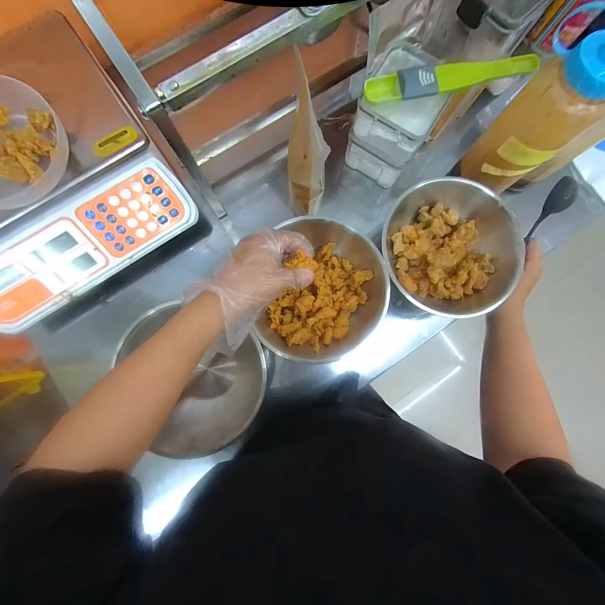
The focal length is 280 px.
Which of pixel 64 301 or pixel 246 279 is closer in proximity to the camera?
pixel 246 279

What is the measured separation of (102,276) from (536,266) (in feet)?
2.070

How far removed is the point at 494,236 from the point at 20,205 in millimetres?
645

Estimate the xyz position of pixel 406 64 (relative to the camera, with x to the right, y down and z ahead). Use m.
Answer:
(0.139, -0.320, 0.370)

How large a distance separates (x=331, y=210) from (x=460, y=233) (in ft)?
0.869

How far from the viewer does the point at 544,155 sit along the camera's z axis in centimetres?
33.5

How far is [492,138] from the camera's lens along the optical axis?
358 millimetres

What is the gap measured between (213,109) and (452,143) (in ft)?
1.565

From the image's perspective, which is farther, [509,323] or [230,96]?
[230,96]

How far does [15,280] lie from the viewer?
373 millimetres

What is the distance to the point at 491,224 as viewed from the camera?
1.372ft

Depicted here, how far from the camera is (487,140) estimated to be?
0.366 meters

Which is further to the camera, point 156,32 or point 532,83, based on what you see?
point 156,32

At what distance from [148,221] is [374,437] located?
1.480 ft

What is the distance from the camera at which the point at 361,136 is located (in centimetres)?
40.7

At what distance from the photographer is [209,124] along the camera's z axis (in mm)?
513

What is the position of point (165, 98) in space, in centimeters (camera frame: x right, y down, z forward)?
(-12.0, -17.9, 24.2)

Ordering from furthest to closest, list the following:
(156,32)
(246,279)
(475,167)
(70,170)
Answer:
(156,32), (475,167), (70,170), (246,279)

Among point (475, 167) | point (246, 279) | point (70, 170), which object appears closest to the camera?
point (246, 279)

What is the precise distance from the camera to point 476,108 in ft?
1.688

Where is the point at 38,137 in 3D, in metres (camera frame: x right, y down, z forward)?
(-0.324, -0.202, 0.339)

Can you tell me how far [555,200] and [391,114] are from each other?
25.4 centimetres

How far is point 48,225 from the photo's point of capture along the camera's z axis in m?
0.362
